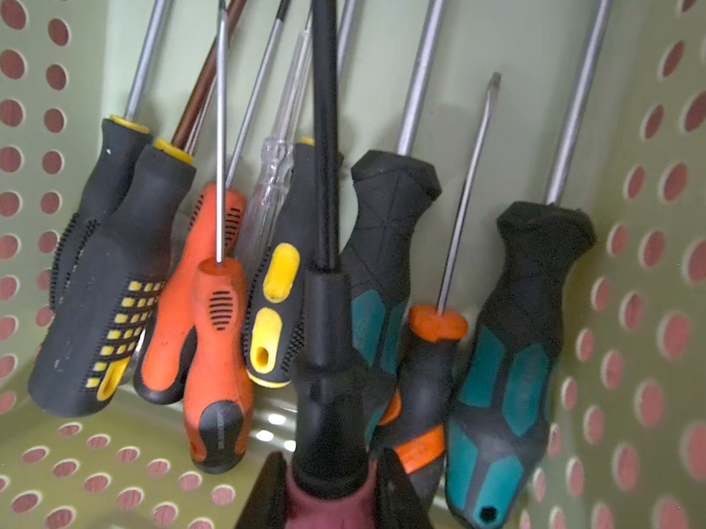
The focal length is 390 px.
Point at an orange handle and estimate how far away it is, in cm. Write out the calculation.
Location: (220, 387)
Endpoints: (218, 263), (218, 473)
Apparent size = 473 - 263 = 210 px
Real size ≈ 7.9 cm
Distance from the camera = focal length * real size / apparent size = 390 * 7.9 / 210 = 14.7 cm
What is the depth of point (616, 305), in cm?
10.3
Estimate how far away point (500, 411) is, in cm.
11.7
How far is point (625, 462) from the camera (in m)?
0.087
